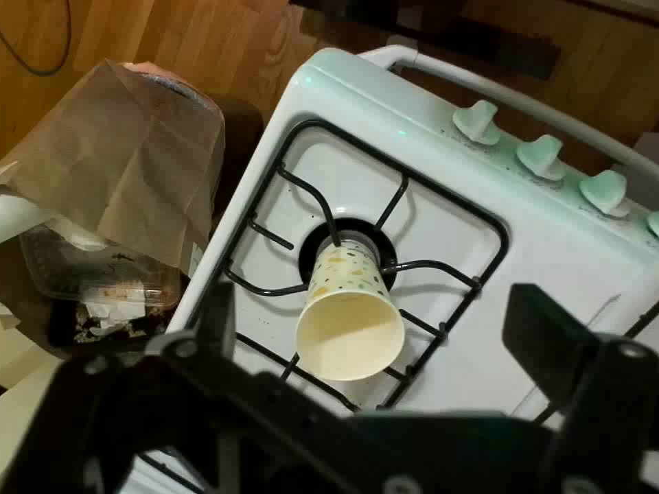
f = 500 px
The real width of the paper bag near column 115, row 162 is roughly 234 mm.
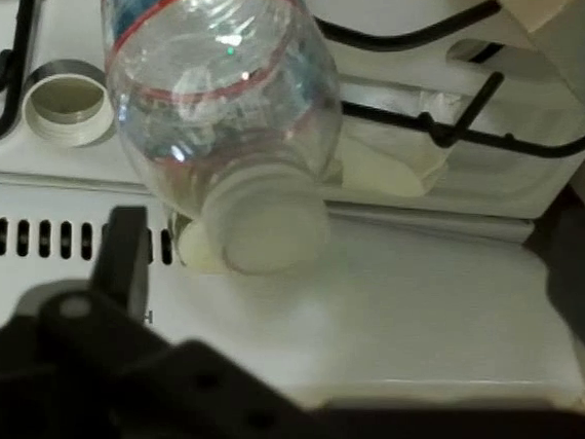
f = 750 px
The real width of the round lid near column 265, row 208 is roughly 28 mm.
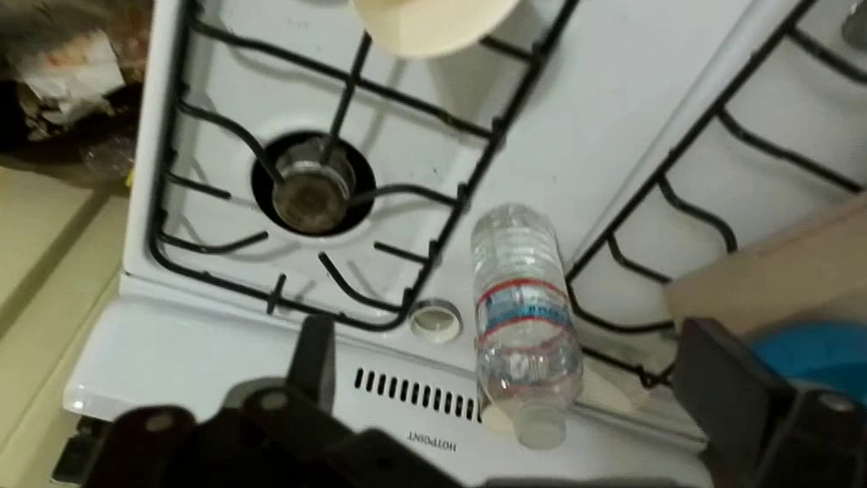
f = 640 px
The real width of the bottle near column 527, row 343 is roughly 57 mm.
